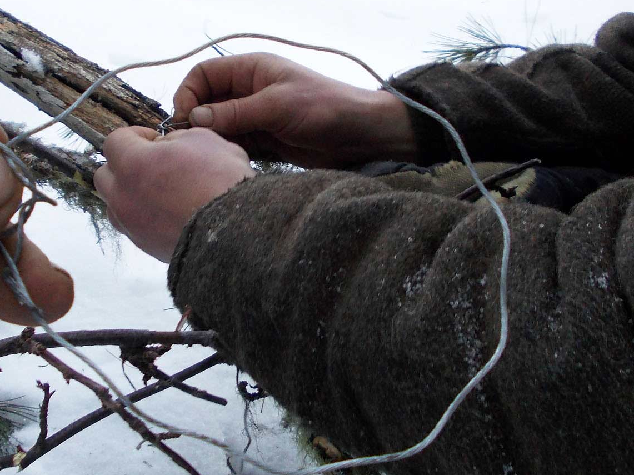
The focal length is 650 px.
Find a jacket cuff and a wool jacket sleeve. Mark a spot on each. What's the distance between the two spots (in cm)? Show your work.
Jacket cuff: pixel (422, 122), depth ≈ 48.6 cm
Wool jacket sleeve: pixel (613, 71), depth ≈ 48.4 cm
Gap in the image plane ≈ 14.6 cm
Depth gap = 48.6 - 48.4 = 0.2 cm
Distance = √(gap in the image plane² + depth gap²) = √(14.6² + 0.2²) = 14.6 cm
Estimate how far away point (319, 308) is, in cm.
29.3
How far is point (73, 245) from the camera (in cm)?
68.2
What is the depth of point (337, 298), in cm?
29.3
